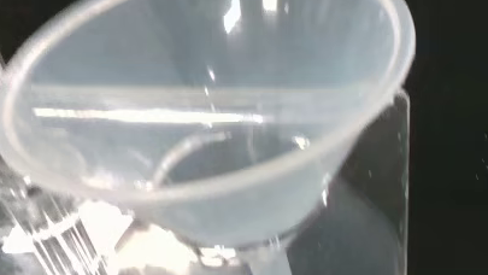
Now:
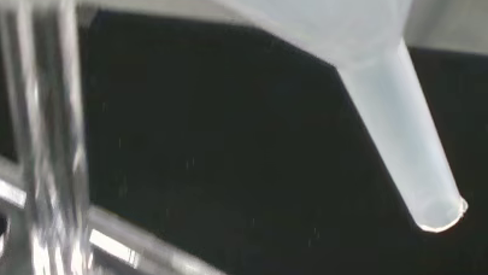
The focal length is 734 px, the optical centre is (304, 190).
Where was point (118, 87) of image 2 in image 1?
hidden
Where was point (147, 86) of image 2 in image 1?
hidden
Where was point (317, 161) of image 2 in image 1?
[478, 76]
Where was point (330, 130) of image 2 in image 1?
out of view
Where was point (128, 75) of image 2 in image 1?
hidden
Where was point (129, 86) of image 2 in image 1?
hidden
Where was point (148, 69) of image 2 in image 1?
out of view
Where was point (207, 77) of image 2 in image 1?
out of view
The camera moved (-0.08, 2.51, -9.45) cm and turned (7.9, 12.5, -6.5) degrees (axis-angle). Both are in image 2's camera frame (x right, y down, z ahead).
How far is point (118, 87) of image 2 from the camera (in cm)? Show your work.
In image 1: hidden, so can't triangulate
Estimated depth ≈ 66.1 cm
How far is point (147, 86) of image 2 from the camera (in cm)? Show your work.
In image 1: hidden, so can't triangulate
Estimated depth ≈ 66.8 cm
